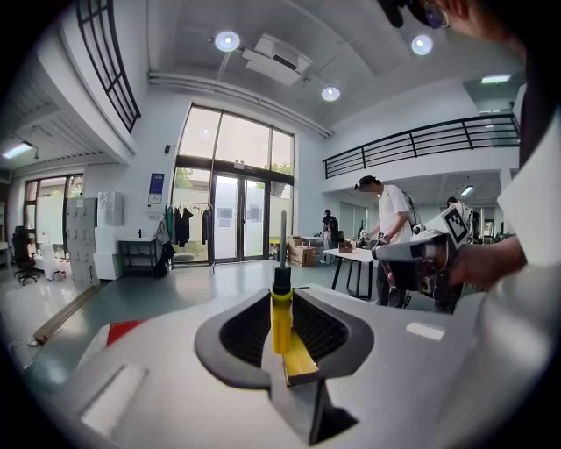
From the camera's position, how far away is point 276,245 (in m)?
3.838

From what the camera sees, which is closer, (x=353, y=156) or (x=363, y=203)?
(x=353, y=156)

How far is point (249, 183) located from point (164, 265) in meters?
2.866

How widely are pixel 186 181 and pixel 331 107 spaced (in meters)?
5.500

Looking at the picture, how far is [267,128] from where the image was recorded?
3.875 m

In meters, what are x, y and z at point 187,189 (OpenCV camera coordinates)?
(-2.203, -0.811, 2.720)

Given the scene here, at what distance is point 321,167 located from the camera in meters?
4.612

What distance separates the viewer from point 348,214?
553.2 cm

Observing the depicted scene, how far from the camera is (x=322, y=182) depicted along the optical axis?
182.37 inches

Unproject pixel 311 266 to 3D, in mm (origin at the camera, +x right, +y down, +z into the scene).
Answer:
(850, 1139, 3418)

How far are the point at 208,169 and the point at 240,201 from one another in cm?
116.9

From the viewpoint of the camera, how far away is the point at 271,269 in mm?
3075

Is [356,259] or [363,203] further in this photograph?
[363,203]

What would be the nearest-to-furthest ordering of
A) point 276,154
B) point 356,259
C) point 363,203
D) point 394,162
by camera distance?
point 356,259, point 394,162, point 276,154, point 363,203

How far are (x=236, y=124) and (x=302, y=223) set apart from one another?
3.711 metres

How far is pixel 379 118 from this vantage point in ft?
9.142

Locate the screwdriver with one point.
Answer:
[280, 319]

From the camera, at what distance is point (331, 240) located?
370.5 centimetres
